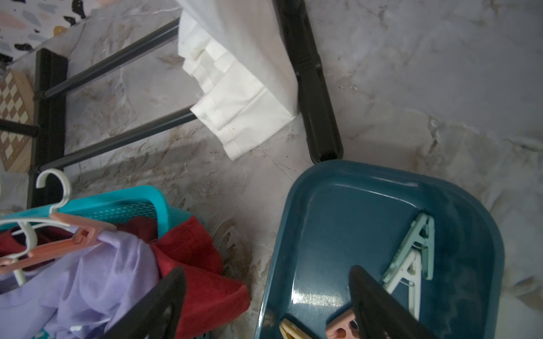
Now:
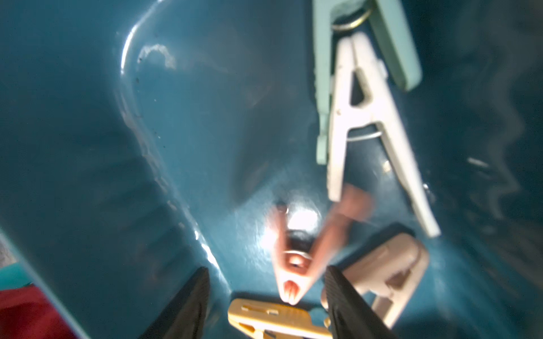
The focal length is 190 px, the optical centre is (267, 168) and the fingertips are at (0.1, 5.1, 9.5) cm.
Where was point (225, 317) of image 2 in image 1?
[278, 325]
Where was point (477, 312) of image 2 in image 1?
out of view
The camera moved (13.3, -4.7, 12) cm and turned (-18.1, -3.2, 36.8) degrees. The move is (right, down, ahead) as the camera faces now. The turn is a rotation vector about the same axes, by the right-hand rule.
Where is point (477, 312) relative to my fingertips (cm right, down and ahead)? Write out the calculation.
In image 1: out of view, so can't triangulate
Depth ≈ 8.3 cm
Right of the camera ≈ 9.1 cm
Down from the camera ≈ 5.9 cm
From the fingertips = (right, down, depth) - fingertips = (9.1, 5.9, 8.3) - (0.1, 5.1, 9.5) = (9.0, 0.8, -1.2) cm
Between the fingers? no
